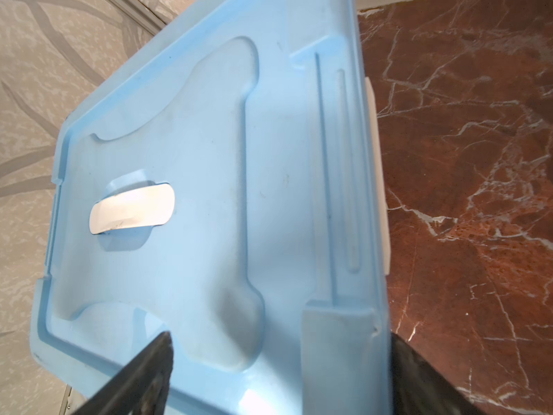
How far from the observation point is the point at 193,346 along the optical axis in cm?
11.7

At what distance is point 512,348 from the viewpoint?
0.188 meters

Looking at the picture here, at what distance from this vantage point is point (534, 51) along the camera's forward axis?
0.677 feet

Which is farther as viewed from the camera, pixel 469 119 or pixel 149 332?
pixel 469 119

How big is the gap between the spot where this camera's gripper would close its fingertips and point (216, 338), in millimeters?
31

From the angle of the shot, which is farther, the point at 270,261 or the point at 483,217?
the point at 483,217

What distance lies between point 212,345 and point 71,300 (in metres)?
0.176

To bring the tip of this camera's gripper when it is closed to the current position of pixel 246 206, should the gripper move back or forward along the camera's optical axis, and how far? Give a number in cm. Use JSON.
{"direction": "forward", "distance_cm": 1.9}

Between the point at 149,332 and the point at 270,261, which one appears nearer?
the point at 270,261

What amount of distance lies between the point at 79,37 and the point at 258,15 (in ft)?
1.755

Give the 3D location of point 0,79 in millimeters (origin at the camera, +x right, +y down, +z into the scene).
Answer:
(-463, -201, 387)

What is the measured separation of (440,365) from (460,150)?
0.605 feet

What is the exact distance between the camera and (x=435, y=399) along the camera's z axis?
6.2 centimetres

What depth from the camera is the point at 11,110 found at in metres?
0.404

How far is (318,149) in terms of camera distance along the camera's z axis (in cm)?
9.2

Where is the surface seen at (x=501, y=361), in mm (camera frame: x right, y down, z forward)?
(181, 116, 189)

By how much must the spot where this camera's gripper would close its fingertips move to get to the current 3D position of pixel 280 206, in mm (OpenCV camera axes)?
(4, -51, 8)

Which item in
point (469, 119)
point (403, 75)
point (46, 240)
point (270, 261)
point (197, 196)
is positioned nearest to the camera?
point (270, 261)

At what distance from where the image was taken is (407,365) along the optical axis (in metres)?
0.074

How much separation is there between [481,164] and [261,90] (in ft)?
0.711

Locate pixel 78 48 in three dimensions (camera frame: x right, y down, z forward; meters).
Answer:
(-0.384, -0.289, 0.450)

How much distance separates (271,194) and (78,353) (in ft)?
0.669

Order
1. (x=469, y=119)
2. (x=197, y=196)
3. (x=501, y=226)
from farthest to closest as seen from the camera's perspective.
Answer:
(x=469, y=119)
(x=501, y=226)
(x=197, y=196)

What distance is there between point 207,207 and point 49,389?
0.791 m

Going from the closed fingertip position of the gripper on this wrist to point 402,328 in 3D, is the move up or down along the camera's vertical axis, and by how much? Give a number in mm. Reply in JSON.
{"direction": "down", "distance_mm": 58}

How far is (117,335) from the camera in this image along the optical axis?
0.161 meters

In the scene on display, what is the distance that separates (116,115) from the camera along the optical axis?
0.669 feet
